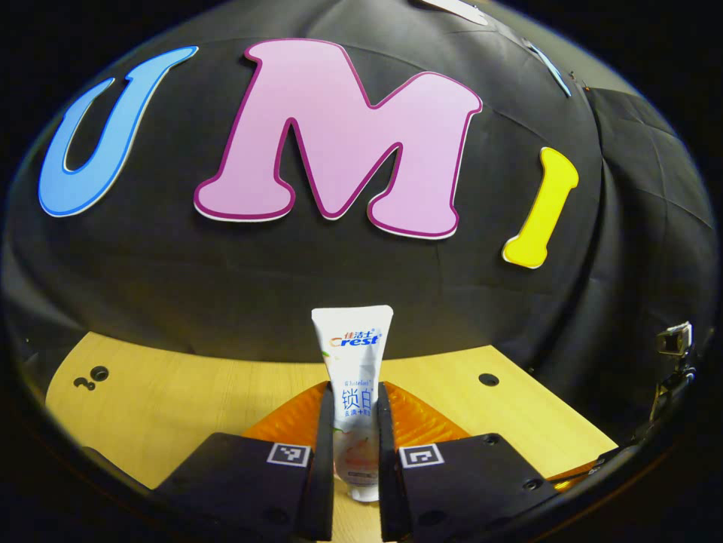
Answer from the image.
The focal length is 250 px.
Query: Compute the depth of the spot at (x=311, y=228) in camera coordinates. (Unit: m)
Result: Approximately 0.297 metres.
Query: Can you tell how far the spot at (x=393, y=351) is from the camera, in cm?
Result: Approximately 46.4 centimetres.
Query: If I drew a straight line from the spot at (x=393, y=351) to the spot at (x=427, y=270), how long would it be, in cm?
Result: Approximately 20.9 centimetres.
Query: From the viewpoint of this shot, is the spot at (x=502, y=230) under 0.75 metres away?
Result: Yes.
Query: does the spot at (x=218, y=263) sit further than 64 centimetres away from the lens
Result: No.
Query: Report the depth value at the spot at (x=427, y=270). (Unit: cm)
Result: Approximately 37.8 centimetres.
